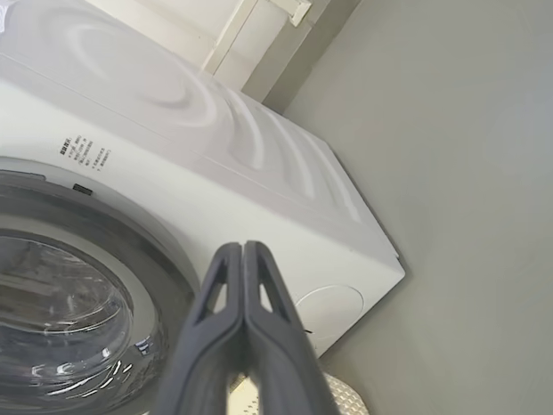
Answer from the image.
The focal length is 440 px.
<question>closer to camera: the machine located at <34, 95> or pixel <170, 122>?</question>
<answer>machine located at <34, 95></answer>
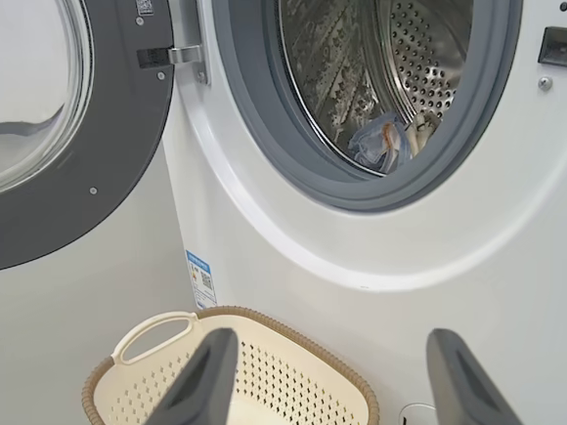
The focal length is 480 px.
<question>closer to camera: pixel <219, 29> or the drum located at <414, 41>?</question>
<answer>pixel <219, 29></answer>
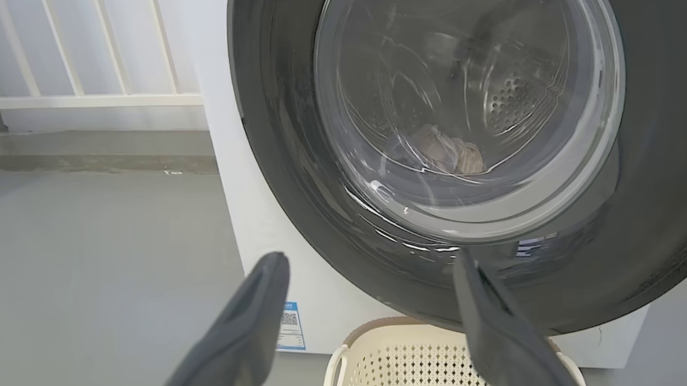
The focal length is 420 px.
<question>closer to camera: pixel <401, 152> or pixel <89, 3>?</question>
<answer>pixel <401, 152></answer>
